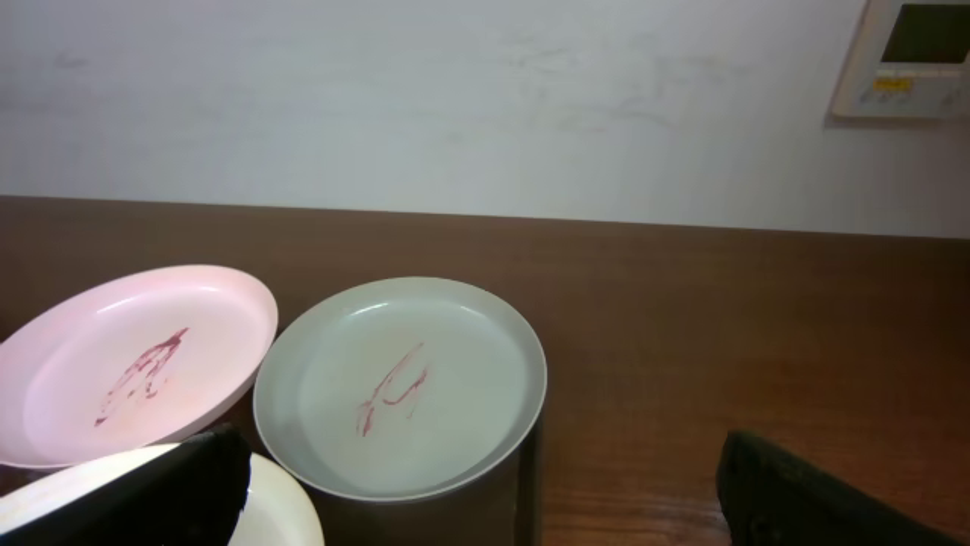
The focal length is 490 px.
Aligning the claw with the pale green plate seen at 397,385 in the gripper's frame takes 5.8 cm left and 13.9 cm down.
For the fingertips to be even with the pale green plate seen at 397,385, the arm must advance 20.1 cm.
